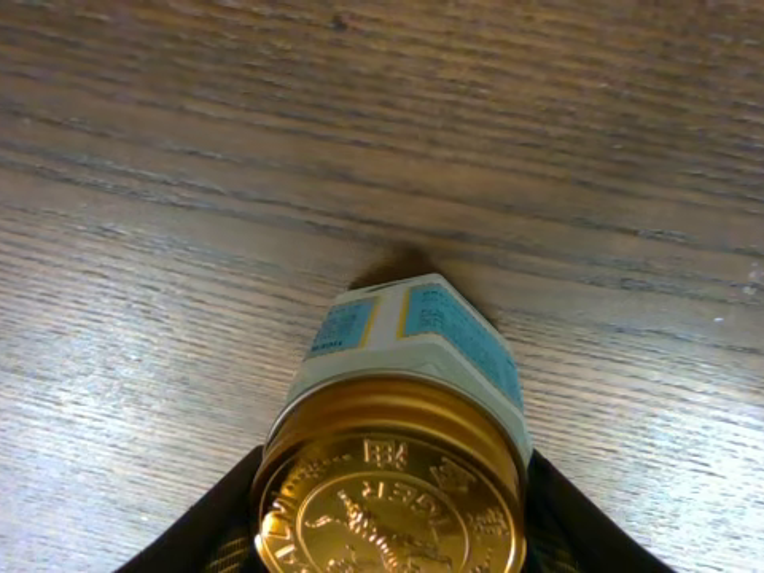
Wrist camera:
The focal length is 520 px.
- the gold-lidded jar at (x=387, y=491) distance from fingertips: 0.028 meters
